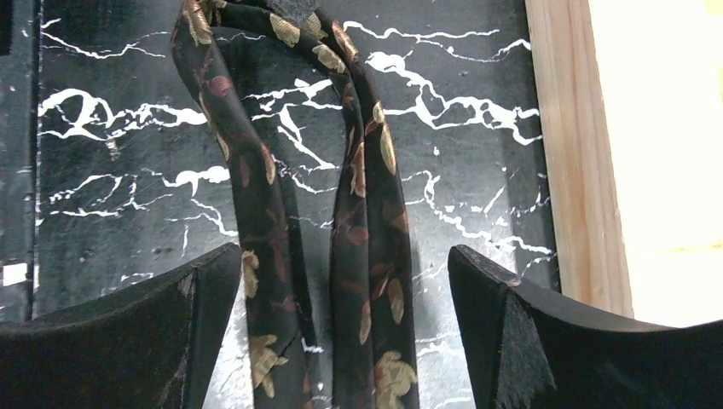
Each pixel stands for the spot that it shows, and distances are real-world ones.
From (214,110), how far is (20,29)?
0.411ft

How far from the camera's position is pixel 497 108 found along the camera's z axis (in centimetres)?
20.9

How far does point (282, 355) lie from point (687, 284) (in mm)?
218

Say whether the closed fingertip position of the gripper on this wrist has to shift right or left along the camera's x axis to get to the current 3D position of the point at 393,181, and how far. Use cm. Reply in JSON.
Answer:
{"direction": "right", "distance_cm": 2.3}

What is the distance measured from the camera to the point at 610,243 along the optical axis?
6.34 inches

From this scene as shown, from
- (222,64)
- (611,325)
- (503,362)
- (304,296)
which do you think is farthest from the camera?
(304,296)

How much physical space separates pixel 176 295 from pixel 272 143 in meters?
0.115

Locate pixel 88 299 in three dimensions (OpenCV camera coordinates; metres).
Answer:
(-0.136, 0.045, 0.182)

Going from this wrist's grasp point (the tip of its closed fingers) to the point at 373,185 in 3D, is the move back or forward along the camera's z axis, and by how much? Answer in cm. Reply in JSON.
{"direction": "forward", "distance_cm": 3.0}

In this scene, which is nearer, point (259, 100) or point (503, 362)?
point (503, 362)

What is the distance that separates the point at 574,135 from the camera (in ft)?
0.593

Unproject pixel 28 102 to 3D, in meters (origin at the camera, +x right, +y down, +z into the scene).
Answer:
(-0.175, -0.055, 0.192)

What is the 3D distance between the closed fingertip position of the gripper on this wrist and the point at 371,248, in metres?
0.033

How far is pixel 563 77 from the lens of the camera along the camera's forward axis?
186 millimetres

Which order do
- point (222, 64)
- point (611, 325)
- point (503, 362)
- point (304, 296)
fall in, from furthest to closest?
point (304, 296) → point (222, 64) → point (503, 362) → point (611, 325)

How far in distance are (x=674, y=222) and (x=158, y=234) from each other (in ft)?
0.915

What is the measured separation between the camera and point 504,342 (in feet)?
0.309

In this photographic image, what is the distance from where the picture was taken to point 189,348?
0.342ft

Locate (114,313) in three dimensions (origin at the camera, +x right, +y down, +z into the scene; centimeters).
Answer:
(-5.2, 2.2, 7.8)

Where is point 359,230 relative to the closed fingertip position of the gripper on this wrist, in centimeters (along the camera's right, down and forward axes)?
(0.6, -0.7, 3.2)

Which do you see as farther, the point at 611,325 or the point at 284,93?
the point at 284,93

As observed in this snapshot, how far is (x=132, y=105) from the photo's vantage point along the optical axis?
19.4 centimetres

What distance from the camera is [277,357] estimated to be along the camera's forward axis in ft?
0.566

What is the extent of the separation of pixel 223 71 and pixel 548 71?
6.58 inches

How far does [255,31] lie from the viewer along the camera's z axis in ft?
0.648

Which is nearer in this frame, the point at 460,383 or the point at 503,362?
the point at 503,362

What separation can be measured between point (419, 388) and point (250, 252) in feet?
0.338
